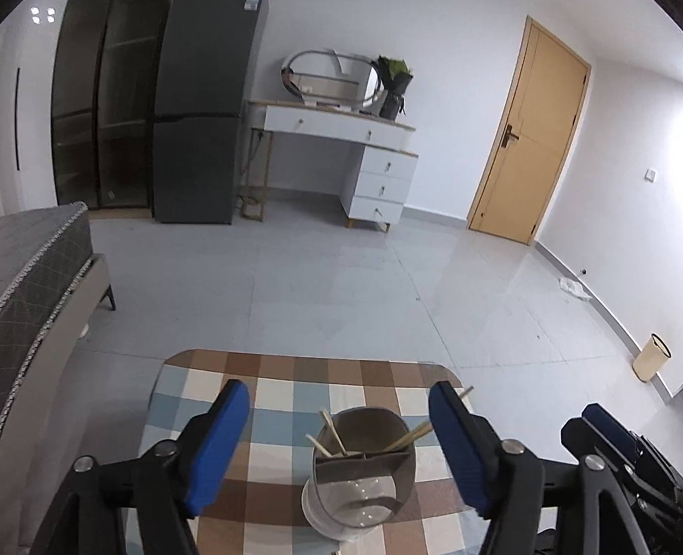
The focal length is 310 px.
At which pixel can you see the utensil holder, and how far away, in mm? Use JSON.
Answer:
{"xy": [362, 474], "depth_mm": 284}

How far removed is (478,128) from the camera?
2075 mm

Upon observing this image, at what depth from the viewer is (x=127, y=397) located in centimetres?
69.9

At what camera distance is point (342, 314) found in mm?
1246

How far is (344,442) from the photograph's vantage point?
0.292 metres

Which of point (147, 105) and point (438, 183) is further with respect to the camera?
point (438, 183)

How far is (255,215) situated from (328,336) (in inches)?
42.23

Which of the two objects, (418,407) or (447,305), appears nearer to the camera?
(418,407)

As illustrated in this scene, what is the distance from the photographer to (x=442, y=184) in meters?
2.344

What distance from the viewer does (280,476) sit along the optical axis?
35.9 cm

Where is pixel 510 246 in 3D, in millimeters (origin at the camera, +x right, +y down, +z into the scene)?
(1573, -328, 2577)

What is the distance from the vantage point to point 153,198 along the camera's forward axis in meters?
1.475

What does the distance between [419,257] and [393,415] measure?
5.395 ft

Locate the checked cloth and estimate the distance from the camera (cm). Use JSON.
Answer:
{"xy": [269, 534], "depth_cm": 28.3}

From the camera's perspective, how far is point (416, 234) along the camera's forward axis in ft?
7.060

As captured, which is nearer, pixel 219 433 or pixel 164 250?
pixel 219 433

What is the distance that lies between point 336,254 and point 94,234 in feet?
4.719

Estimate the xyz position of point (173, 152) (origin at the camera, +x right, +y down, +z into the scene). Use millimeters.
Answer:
(-870, -682, 1359)

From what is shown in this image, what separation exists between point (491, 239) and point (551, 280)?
26.26 inches
